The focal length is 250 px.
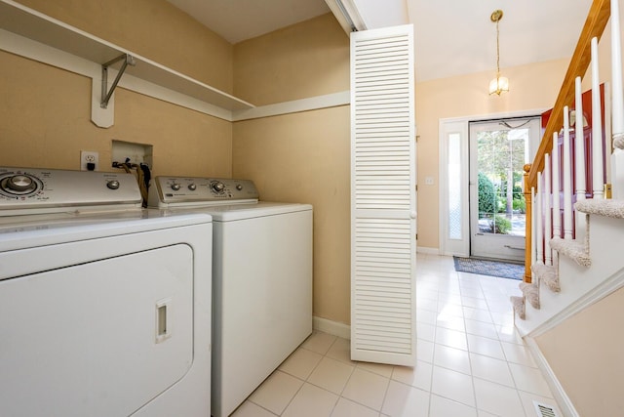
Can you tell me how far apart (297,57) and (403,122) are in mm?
1037

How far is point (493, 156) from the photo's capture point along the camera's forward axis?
12.3 feet

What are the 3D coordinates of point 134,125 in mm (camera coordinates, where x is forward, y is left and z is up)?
(1523, 1077, 502)

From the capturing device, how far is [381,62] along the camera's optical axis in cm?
146

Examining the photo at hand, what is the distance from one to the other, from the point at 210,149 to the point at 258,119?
1.53ft

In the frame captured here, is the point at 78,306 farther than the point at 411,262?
No

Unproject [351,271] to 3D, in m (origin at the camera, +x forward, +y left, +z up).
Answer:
(1.55, -0.24, -0.39)

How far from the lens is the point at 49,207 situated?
97 centimetres

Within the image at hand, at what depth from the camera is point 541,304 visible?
1.52 m

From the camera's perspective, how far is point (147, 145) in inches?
63.6

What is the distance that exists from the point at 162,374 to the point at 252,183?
1.36 meters

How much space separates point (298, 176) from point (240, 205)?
0.53m

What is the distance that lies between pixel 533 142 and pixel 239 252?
433 centimetres

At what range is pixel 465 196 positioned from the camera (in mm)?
3924

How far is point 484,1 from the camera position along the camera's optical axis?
2.87 metres

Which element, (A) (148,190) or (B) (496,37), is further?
(B) (496,37)

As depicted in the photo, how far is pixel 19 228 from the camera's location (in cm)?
69

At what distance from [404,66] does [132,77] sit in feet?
5.22

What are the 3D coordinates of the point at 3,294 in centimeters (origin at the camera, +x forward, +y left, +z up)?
(56, 68, -19)

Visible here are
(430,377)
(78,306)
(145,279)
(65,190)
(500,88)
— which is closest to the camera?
(78,306)

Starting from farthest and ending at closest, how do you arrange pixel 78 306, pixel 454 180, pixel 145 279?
pixel 454 180
pixel 145 279
pixel 78 306

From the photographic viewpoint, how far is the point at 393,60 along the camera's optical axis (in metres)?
1.44

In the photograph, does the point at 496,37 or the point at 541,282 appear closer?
the point at 541,282
